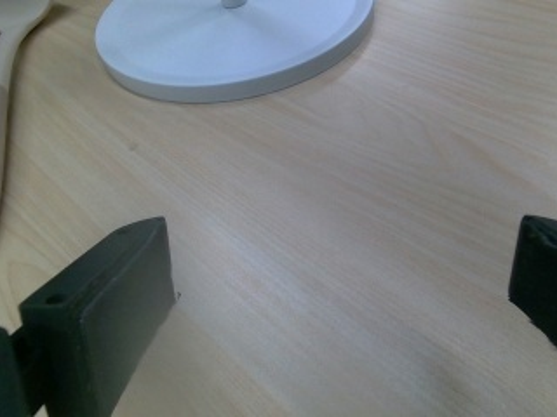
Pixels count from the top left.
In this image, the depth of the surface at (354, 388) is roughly thirteen centimetres.
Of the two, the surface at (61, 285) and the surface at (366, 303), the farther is the surface at (366, 303).
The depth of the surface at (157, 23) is twenty-nine centimetres.
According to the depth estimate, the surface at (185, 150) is twenty-one centimetres from the camera.
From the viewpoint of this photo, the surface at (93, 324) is six centimetres away.
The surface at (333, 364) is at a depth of fourteen centimetres.
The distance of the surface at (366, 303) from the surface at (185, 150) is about thirteen centimetres.
